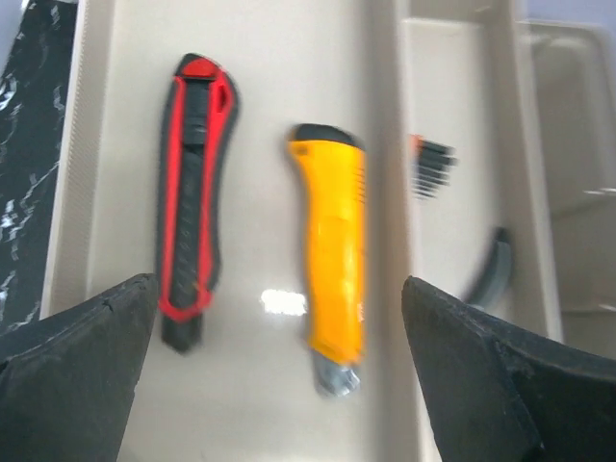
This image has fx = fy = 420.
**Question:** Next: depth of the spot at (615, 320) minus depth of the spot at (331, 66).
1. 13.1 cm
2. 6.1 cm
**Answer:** 1

